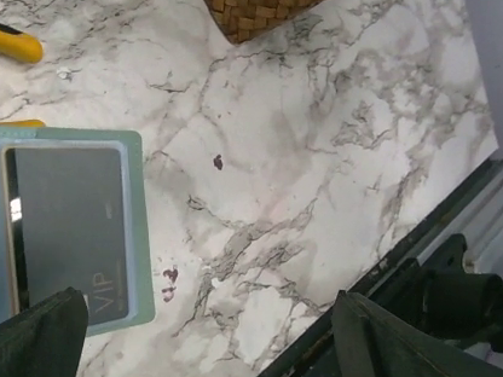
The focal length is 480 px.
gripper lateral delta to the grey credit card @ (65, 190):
left 6.8 cm
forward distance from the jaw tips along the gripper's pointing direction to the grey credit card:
7.7 cm
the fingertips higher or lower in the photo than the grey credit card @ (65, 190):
lower
